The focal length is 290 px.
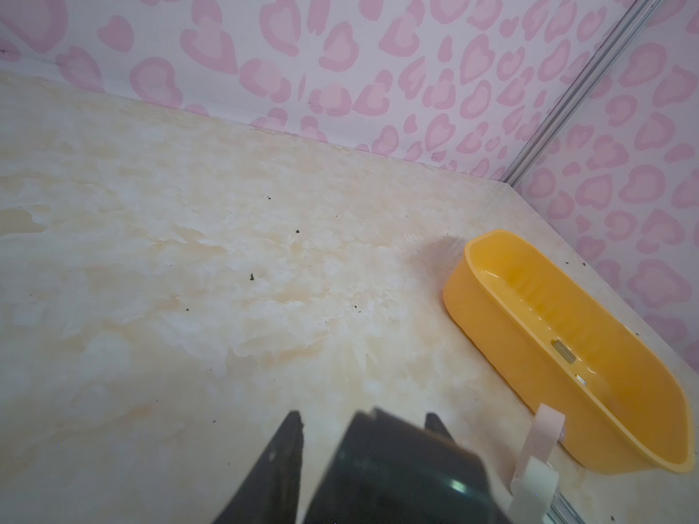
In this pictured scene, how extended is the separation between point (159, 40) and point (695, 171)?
0.884m

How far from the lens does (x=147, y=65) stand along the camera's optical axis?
1.275 ft

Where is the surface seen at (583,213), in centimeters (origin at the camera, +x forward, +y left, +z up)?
(65.6, -54.3, 10.6)

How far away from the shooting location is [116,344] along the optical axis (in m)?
0.195

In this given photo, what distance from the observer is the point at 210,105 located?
1.449ft

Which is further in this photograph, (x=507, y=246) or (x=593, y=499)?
(x=507, y=246)

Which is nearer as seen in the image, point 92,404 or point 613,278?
point 92,404

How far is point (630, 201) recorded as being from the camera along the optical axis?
585mm

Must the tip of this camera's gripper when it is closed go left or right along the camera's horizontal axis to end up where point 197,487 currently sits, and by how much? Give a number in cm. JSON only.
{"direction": "left", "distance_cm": 8.6}

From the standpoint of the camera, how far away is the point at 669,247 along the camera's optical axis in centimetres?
53.7

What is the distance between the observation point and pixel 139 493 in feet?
0.507

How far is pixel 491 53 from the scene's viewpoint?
534mm

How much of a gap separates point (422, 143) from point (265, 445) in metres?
0.593

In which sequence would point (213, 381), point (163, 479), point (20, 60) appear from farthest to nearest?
1. point (20, 60)
2. point (213, 381)
3. point (163, 479)

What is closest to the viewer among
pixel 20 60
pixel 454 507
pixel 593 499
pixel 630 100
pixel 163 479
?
pixel 454 507

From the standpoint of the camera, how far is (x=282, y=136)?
1.512 ft

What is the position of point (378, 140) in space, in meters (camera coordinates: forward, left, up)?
(0.581, -0.060, 0.226)

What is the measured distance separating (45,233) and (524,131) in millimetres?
854

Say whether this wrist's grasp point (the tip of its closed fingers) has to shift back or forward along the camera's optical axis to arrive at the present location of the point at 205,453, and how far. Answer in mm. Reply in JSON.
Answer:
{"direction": "forward", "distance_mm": 80}

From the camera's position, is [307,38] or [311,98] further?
[311,98]

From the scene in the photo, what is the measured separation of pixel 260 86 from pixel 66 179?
0.921ft

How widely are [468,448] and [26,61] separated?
23.47 inches

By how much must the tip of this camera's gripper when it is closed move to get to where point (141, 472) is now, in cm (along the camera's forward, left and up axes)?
(6.6, 11.3, -5.4)

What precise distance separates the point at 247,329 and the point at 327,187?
0.779 ft

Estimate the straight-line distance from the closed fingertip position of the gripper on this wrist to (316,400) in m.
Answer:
0.133

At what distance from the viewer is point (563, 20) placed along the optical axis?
535 millimetres

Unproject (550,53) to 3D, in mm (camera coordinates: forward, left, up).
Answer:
(573, -407, 394)
